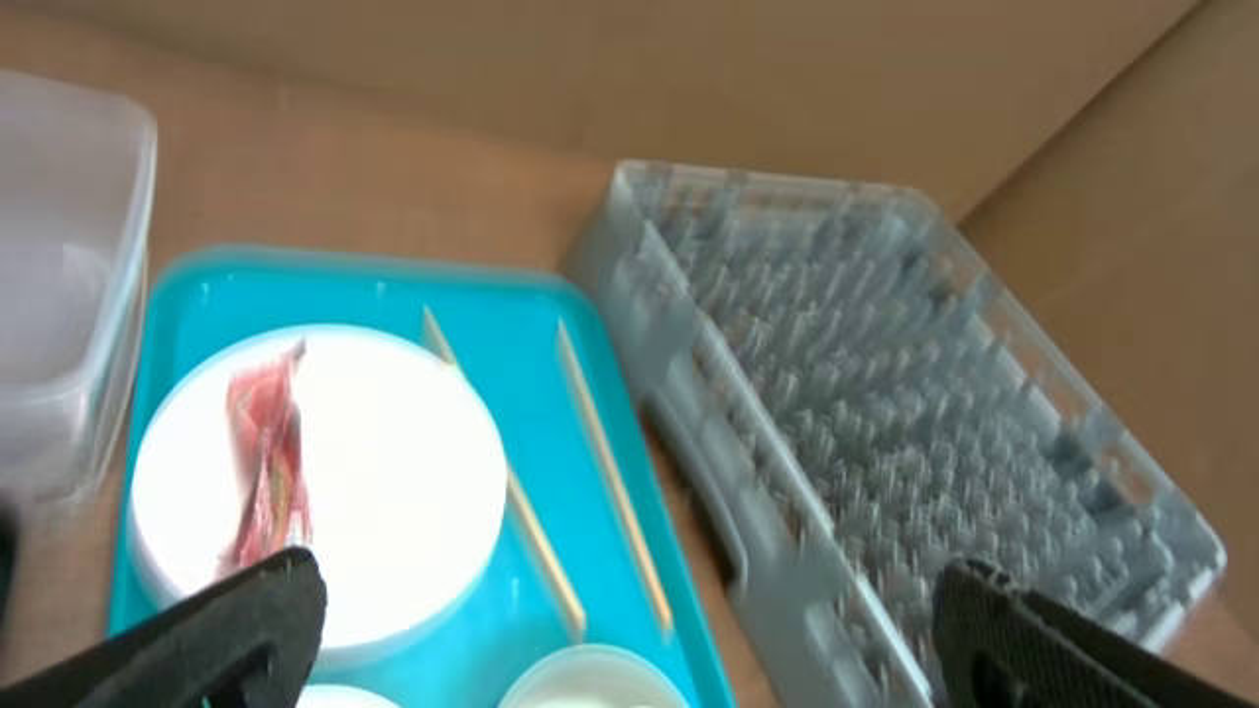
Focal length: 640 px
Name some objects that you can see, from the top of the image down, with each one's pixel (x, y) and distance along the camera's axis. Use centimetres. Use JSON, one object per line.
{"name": "clear plastic container", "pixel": [77, 164], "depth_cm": 34.1}
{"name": "blue tray", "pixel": [500, 325], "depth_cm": 49.0}
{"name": "wooden chopstick", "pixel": [579, 384], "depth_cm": 48.5}
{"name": "gray plastic dish rack", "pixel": [852, 402], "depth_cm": 61.0}
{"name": "white plate", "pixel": [406, 467], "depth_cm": 38.6}
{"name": "wooden chopstick", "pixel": [575, 614], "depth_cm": 37.9}

